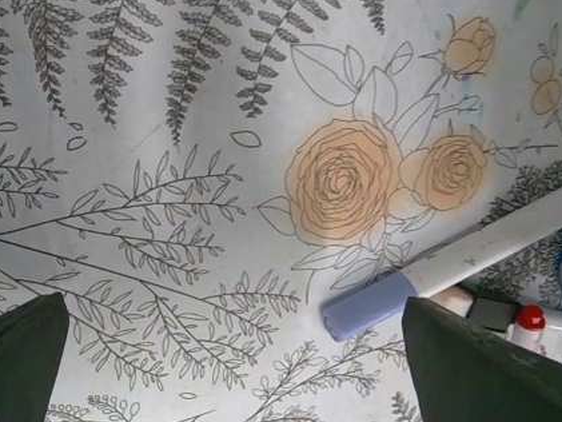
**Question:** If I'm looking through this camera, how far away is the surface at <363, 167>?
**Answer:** Approximately 18.1 centimetres

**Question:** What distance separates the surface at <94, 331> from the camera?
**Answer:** Approximately 16.1 centimetres

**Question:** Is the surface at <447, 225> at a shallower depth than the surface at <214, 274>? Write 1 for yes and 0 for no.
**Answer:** 0

